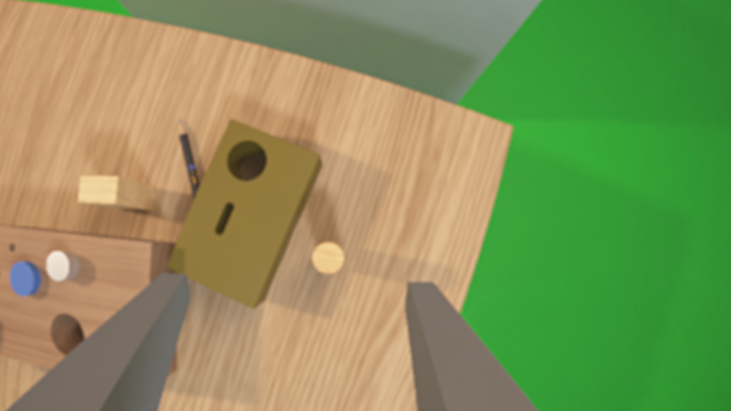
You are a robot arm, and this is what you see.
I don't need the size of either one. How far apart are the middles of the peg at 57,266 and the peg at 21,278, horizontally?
~54 mm

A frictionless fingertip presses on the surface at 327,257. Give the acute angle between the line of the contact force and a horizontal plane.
~90 degrees

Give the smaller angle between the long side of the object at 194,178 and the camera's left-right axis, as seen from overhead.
~73 degrees

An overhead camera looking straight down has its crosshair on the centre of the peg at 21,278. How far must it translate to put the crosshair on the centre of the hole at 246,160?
~249 mm

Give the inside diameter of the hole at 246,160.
~37 mm

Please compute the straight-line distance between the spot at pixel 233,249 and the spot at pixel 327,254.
~89 mm

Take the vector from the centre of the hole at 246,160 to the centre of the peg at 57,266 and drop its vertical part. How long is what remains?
~196 mm

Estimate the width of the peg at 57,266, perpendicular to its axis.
~27 mm

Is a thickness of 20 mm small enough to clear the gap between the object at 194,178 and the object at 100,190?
Yes

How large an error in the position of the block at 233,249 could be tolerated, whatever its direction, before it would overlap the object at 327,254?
~30 mm

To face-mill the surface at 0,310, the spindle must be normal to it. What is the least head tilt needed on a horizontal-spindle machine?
~90 degrees

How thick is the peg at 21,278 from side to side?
~33 mm

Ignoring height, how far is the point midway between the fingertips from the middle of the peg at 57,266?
~243 mm

